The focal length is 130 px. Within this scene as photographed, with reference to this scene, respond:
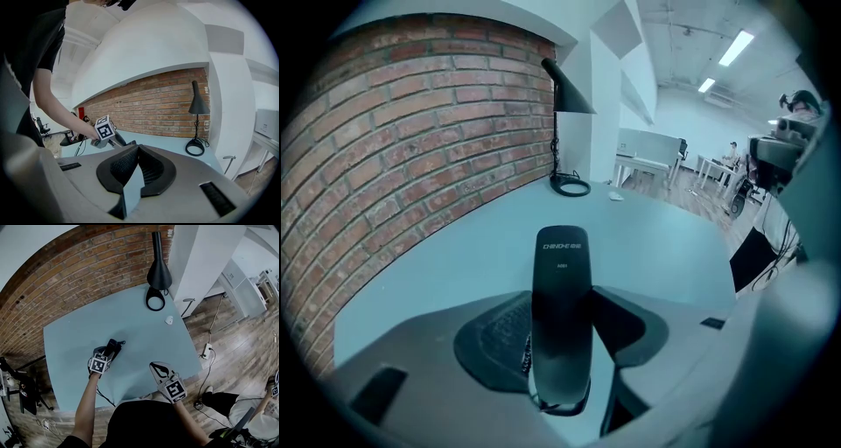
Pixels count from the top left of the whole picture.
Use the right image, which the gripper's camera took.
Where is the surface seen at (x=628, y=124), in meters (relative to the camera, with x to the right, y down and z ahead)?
(0.979, -1.421, 1.521)

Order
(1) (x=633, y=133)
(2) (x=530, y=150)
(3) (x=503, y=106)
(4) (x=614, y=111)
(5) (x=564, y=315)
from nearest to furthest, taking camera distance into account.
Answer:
(5) (x=564, y=315)
(3) (x=503, y=106)
(2) (x=530, y=150)
(4) (x=614, y=111)
(1) (x=633, y=133)

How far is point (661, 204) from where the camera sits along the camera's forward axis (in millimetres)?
441

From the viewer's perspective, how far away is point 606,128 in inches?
24.26

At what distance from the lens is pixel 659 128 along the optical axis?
12.418 ft

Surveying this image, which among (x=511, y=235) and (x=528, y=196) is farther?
(x=528, y=196)

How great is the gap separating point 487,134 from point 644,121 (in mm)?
3766

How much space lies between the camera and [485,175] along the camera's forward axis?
1.384 feet

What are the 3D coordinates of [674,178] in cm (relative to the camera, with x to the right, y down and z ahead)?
(327.7, -127.4, 299.5)

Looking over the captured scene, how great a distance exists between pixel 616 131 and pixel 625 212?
0.662 m

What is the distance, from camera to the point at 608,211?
40.9cm

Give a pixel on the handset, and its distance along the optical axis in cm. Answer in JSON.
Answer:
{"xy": [561, 315], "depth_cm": 8.8}

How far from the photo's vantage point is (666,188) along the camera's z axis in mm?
2623

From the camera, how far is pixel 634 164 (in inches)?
40.24

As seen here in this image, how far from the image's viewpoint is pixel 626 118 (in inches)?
55.66

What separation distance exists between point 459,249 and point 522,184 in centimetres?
37.9

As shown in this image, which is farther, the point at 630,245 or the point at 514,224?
the point at 514,224

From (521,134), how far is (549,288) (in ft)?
1.872
